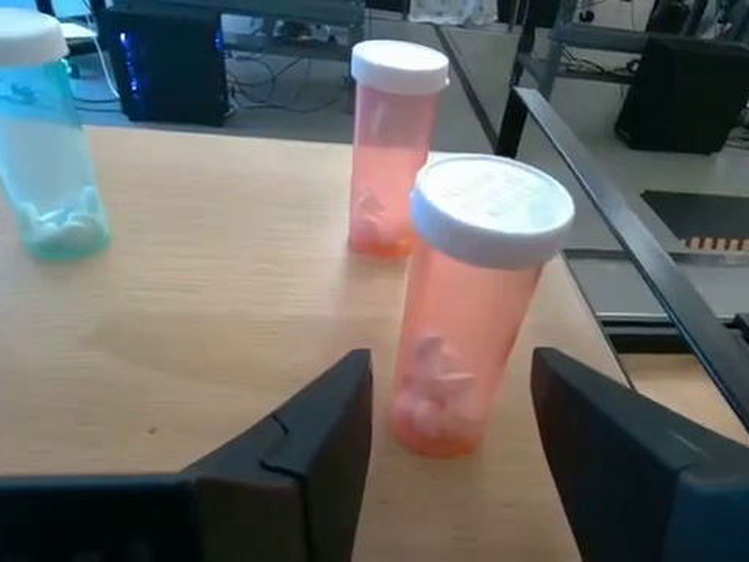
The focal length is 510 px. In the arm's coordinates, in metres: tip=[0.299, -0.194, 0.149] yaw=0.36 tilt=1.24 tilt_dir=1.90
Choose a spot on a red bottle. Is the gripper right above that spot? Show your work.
Red bottle: pixel (468, 305)
Where the gripper would land: (460, 367)
Offset right in the image ≈ -0.002 m
Offset up in the image ≈ -0.008 m (measured parallel to the ground, though from here the point appears above the landing spot)
Image right, in the arm's axes = (cos(yaw), sin(yaw)) = (cos(0.36), sin(0.36)) = (0.936, 0.352)
Image up, in the arm's axes = (-sin(yaw), cos(yaw)) = (-0.352, 0.936)
Move = offset right · image right + offset up · image up = -0.002 · (0.936, 0.352) + (-0.008) · (-0.352, 0.936) = (0.001, -0.008) m
Target = tip + move = (0.299, -0.194) + (0.001, -0.008) = (0.300, -0.202) m
Distance to move = √(0.001² + (-0.008)²) = 0.008 m
Lined up (within 0.02 m)? 0.008 < 0.02, so yes
